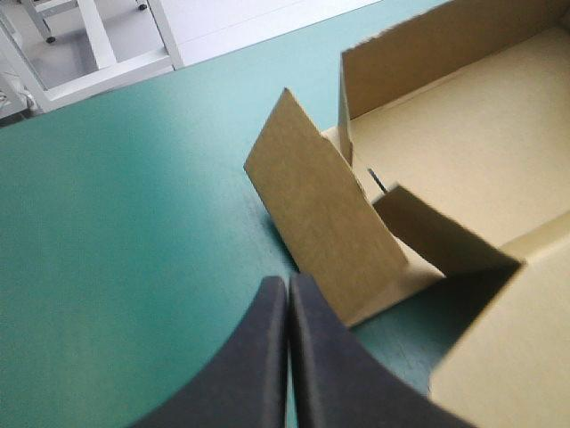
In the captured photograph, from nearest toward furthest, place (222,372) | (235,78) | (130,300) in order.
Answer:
(222,372), (130,300), (235,78)

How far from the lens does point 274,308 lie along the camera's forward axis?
0.316 feet

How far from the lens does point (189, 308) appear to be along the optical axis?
38.3 cm

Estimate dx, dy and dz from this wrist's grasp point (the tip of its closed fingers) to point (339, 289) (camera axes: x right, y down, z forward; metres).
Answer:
(0.042, 0.041, 0.210)

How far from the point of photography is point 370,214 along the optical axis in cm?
29.8

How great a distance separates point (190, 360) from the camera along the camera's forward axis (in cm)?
35.0

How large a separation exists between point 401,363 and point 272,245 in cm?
15.2

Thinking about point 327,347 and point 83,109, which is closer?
point 327,347

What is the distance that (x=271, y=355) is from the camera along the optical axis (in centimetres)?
7.9

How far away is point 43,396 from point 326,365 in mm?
361

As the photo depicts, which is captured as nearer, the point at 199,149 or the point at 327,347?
the point at 327,347

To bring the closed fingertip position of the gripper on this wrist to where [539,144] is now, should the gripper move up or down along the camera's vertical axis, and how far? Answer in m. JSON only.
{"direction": "up", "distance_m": 0.077}

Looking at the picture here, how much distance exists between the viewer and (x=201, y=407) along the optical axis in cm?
6.3

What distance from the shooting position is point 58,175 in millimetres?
538

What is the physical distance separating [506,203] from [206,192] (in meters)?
0.293

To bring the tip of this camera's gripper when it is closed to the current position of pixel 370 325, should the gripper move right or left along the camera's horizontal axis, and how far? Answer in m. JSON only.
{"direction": "right", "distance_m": 0.067}

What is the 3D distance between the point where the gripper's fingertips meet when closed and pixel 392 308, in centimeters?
25.5

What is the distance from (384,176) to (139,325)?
0.864 feet

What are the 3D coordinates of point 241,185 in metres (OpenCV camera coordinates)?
(-0.043, -0.008, 0.475)

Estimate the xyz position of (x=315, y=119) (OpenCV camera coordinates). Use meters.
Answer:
(0.041, -0.087, 0.529)

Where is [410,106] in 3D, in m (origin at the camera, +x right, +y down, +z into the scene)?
(0.138, -0.092, 0.473)

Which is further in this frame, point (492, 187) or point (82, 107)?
point (82, 107)

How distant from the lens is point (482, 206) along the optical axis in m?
0.398

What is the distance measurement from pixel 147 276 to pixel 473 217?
0.301m

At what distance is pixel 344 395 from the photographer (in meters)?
0.065

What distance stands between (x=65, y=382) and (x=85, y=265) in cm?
11.6

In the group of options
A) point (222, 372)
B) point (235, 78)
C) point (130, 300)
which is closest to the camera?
point (222, 372)
